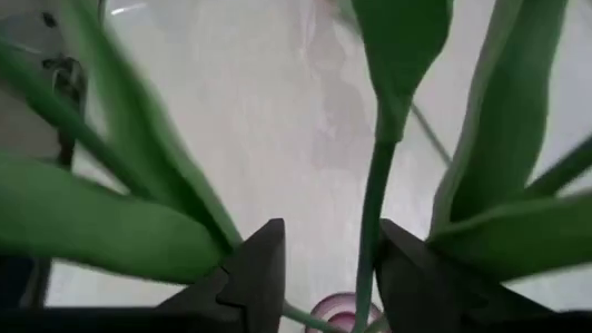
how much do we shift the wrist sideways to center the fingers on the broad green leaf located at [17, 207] 3.0 in left.
